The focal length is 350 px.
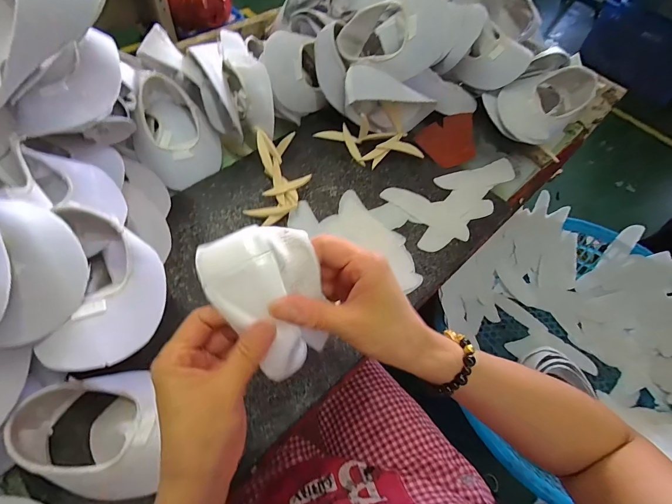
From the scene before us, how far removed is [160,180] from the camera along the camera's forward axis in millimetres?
489

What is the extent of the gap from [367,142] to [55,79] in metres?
0.39

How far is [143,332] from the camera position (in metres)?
0.32

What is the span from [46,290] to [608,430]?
467 mm

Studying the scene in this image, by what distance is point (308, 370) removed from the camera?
0.38 m

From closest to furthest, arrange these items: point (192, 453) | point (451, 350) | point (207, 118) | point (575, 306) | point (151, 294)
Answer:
1. point (192, 453)
2. point (451, 350)
3. point (151, 294)
4. point (207, 118)
5. point (575, 306)

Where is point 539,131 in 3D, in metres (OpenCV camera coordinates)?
(0.315, -0.186, 0.541)

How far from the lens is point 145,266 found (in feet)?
1.09

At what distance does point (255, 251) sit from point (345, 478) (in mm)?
329

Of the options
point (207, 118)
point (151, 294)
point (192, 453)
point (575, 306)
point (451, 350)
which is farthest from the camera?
point (575, 306)

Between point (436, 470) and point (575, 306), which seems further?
point (575, 306)

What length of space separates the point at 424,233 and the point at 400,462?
29.5cm

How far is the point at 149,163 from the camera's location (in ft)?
1.66

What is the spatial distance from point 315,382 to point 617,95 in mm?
715

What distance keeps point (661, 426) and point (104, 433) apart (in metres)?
0.87

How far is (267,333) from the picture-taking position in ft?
0.79

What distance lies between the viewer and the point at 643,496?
24.5 cm

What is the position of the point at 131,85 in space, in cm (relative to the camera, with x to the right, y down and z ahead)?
(-26.3, -21.4, 44.9)

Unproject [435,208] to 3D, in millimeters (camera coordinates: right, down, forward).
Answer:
(144, -62, 505)

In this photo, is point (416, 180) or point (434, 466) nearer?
point (434, 466)

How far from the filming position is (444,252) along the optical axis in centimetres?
47.1

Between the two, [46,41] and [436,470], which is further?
[436,470]

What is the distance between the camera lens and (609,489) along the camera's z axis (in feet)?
0.87
